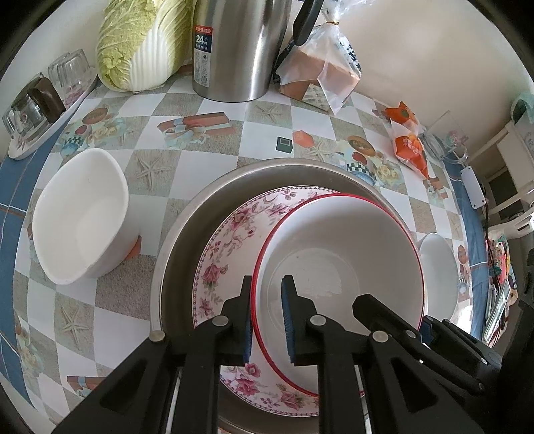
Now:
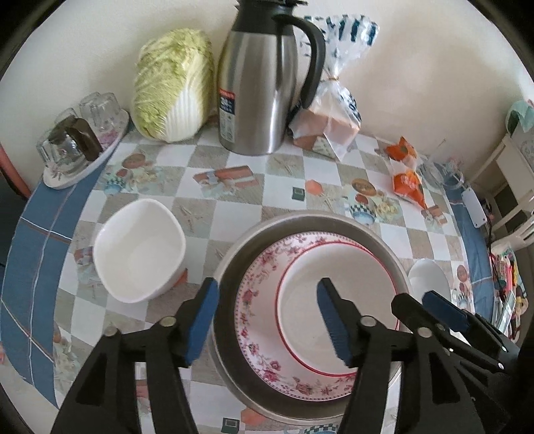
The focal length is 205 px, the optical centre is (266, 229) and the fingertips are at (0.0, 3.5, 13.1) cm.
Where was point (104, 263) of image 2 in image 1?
[43, 234]
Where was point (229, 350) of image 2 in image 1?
[189, 351]
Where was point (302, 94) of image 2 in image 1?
[293, 34]
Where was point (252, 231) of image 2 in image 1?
[219, 183]
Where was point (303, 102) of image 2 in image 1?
[295, 40]
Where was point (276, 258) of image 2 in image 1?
[253, 220]
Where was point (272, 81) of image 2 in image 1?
[258, 14]
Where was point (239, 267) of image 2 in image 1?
[200, 234]
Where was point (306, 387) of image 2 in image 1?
[295, 397]
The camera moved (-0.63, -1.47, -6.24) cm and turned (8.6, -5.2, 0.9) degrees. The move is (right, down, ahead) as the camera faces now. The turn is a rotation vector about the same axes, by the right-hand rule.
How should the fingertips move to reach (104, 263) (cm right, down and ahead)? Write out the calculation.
In image 1: (43, 234)
Lens distortion: too large to triangulate
Depth by eye: about 17.9 cm
Right of the camera: about -18.5 cm
Down from the camera: about 3.9 cm
Offset = (right, down, depth) - fingertips = (-18.5, 3.9, 17.9) - (0.0, 3.5, 13.1) = (-18.5, 0.4, 4.8) cm
Between the fingers? no
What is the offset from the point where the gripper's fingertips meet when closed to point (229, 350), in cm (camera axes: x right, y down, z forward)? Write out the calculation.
In image 1: (189, 351)
Lens distortion: large, but it has little effect on this depth
Without the rotation = (189, 351) rotated by (-8.6, 5.2, -0.9) degrees = (205, 394)
Parallax in y = 394 - 350 = 44 px
Pixels from centre = 394 - 229 = 165 px
Depth = (focal length * move down - pixels from centre * move ahead) / parallax = (205 * (-1.47) - 165 * (-6.24)) / 44 = (-301.35 - (-1029.6)) / 44 = 728.25 / 44 = 16.6 cm
Right of the camera: about -3.4 cm
Down from the camera: about 11.3 cm
Offset = (right, down, depth) - fingertips = (-3.4, 11.3, 16.6) - (0.0, 3.5, 13.1) = (-3.4, 7.8, 3.5) cm
Between the fingers? no
